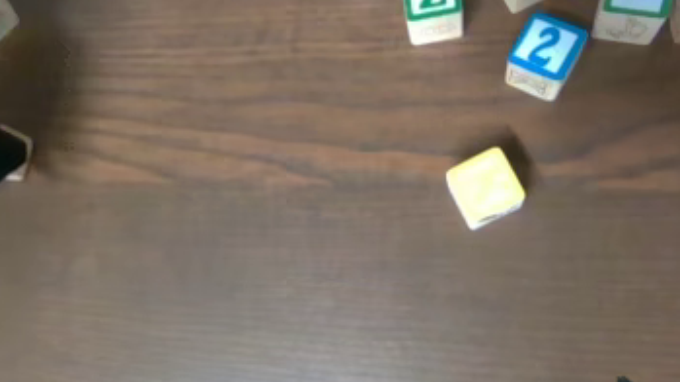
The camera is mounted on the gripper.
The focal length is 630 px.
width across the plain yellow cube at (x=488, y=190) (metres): 0.032
